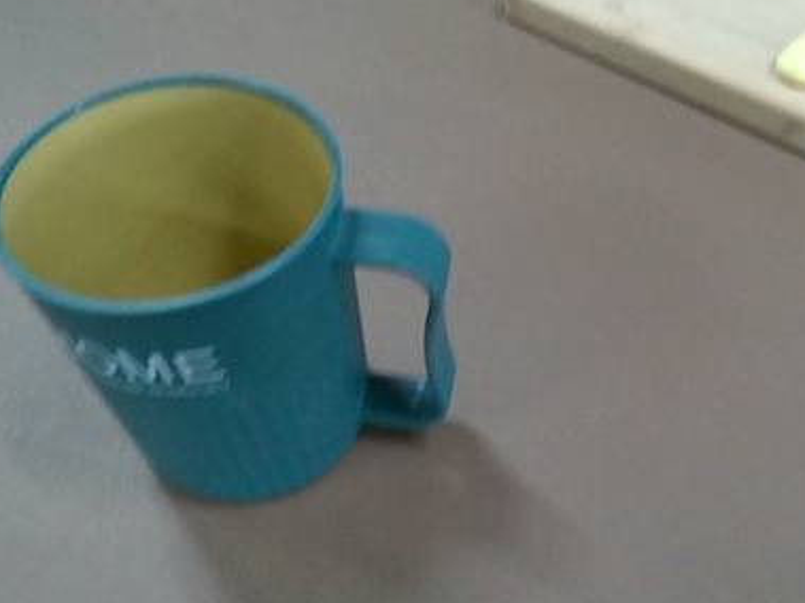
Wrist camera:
How far does the cup at (196,311) extend at its longest, in cm? Reply in plain English.
About 11.7 cm, I think.

More than 13 cm wide: is that true of the cup at (196,311)? Write 1 for yes and 0 for no.
0

